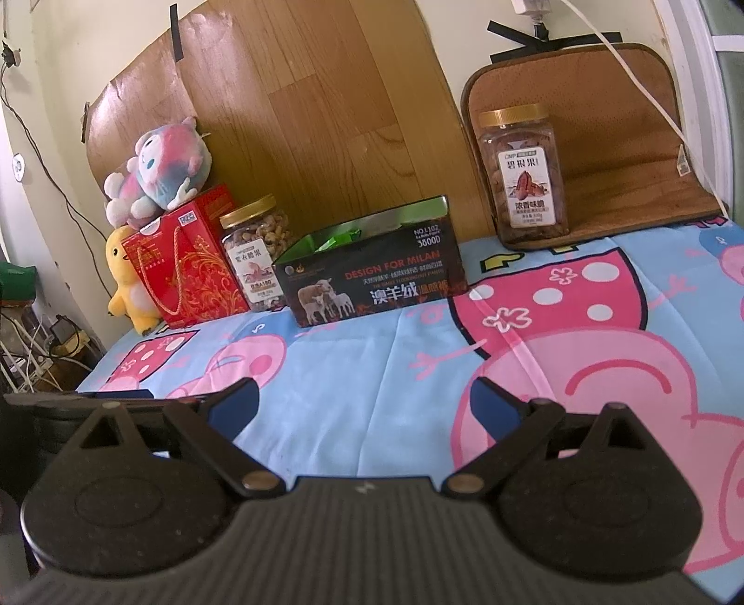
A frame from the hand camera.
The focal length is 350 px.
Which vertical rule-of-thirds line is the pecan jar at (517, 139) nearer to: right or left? right
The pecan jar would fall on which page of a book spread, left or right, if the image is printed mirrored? left
